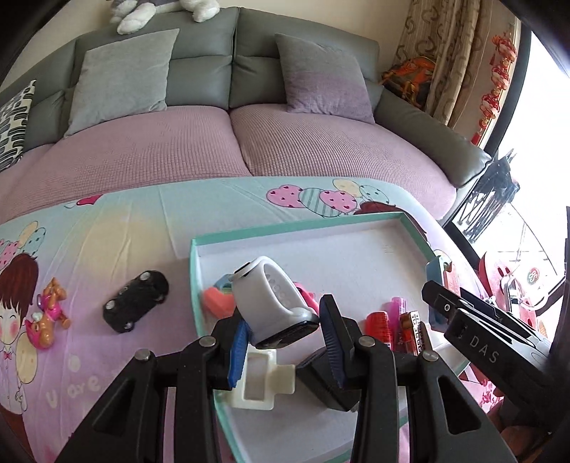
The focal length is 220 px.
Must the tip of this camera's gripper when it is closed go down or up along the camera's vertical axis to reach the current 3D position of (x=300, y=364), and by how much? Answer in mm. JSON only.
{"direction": "down", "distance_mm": 65}

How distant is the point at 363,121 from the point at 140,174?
32.66 inches

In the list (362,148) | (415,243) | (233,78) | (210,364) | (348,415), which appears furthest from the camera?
(233,78)

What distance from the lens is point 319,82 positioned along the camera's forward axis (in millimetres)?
624

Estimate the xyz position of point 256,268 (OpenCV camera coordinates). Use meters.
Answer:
(-0.014, 0.011, 0.106)

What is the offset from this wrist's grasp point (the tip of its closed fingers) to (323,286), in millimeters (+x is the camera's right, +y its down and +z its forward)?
(41, 8, 94)

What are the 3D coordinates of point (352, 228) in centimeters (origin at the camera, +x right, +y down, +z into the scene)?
(9.0, -2.2, 27.7)

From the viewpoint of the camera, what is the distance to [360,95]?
27.66 inches

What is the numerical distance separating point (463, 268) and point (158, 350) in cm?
44.9

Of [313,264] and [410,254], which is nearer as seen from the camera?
[313,264]

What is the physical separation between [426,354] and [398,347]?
0.468ft

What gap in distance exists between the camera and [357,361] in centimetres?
7.0

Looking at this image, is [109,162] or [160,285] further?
[109,162]

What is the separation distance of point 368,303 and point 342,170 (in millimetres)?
326

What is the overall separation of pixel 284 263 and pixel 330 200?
0.147 m

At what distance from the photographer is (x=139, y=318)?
16.6 centimetres

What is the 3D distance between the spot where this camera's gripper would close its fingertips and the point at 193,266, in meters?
0.101

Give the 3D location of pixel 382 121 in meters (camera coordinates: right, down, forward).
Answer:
(0.481, -0.608, 0.868)

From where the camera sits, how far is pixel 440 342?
17.5 centimetres

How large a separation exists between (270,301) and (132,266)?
18.9 cm

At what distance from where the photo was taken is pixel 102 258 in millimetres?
192

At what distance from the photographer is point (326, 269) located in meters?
0.240

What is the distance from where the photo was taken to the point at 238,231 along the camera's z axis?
21.7cm

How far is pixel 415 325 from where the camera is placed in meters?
0.181

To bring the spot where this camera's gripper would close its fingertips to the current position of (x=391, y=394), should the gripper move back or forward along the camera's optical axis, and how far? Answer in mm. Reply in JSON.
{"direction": "back", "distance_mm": 83}

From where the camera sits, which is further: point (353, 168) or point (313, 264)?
point (353, 168)

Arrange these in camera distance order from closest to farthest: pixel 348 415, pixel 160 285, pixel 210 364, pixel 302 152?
pixel 210 364 → pixel 348 415 → pixel 160 285 → pixel 302 152
